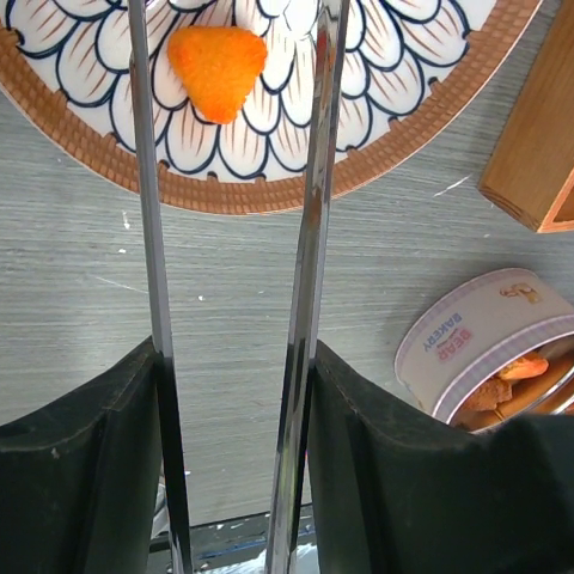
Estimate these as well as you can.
Now determine: the food located at (218, 62) or the flower-patterned plate located at (420, 59), which is farther from the camera?
The flower-patterned plate.
Jaw opening for the food located at (218, 62)?
Around 3.3 cm.
distance the food located at (218, 62) and the flower-patterned plate located at (420, 59)
Around 8.8 cm.
